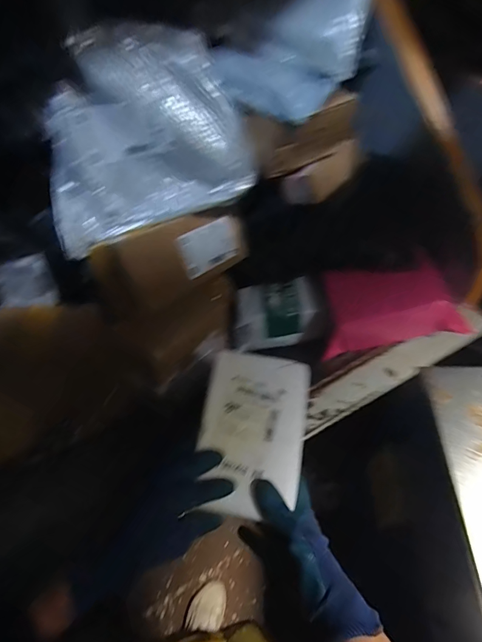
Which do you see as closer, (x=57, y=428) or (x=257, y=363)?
(x=257, y=363)

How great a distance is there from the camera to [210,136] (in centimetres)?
59.3

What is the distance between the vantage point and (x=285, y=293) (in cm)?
72.8

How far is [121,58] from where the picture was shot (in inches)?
20.81

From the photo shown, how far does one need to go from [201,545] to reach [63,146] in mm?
1190

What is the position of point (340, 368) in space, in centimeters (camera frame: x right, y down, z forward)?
(17.2, 8.2, 66.3)

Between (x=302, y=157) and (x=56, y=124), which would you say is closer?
(x=56, y=124)

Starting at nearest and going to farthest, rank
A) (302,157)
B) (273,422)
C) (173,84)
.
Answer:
(273,422) → (173,84) → (302,157)

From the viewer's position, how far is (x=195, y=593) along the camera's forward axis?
1.161 m

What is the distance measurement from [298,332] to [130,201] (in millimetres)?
377

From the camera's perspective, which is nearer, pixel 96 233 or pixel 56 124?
pixel 56 124

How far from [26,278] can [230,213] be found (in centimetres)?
35.3

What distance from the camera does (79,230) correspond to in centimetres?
60.2

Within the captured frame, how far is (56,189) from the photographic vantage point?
0.577 m

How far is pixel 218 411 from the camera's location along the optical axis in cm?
49.5

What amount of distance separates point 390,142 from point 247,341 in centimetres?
48.9

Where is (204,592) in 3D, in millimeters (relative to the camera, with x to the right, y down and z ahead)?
(-107, 807, 1133)

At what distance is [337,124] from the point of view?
61.0cm

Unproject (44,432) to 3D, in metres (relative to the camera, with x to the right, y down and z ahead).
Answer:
(-0.348, 0.198, 0.673)

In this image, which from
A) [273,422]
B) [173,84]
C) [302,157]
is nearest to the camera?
[273,422]

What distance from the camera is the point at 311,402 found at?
62.1 cm

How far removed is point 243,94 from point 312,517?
0.604m

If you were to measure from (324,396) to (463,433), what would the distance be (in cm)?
20.9
